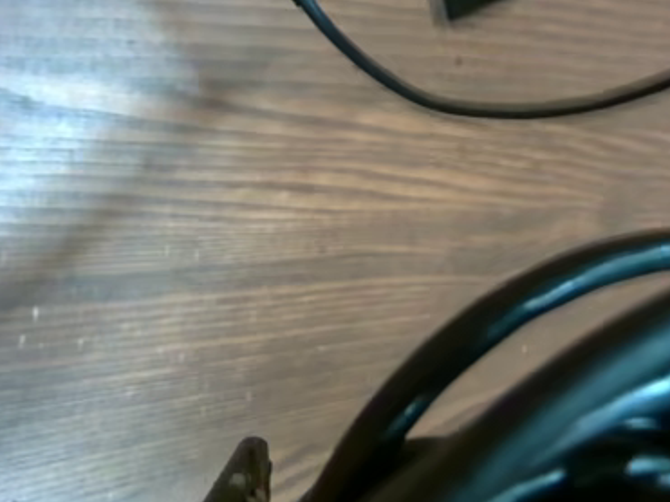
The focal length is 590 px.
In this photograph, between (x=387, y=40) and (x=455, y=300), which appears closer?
(x=387, y=40)

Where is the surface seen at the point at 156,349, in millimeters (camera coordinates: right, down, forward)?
(-72, 40, 233)

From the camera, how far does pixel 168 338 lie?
0.236 m

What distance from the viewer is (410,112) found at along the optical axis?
303 millimetres

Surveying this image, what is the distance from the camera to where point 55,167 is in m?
0.206

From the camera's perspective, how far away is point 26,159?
20.0cm

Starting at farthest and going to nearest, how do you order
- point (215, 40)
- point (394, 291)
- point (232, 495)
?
point (394, 291)
point (215, 40)
point (232, 495)

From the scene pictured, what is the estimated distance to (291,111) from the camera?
26.1 cm

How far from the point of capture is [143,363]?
23.1cm

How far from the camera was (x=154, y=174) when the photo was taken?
8.95 inches

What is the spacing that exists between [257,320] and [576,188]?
0.809 feet

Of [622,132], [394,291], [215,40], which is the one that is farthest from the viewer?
[622,132]

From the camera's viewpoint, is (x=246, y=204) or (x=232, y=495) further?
(x=246, y=204)

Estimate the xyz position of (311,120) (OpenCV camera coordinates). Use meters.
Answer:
(-0.011, -0.059, 0.268)

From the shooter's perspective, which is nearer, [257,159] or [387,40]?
[257,159]

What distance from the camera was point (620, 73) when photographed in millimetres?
411

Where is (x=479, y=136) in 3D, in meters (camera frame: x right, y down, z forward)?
(0.081, -0.064, 0.334)

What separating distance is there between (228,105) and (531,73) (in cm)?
20.2

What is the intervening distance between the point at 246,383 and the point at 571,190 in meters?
0.254

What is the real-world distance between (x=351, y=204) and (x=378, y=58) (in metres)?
0.072

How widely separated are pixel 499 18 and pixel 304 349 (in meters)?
0.216

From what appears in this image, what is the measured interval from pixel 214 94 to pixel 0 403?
5.57 inches

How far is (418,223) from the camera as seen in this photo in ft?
1.023
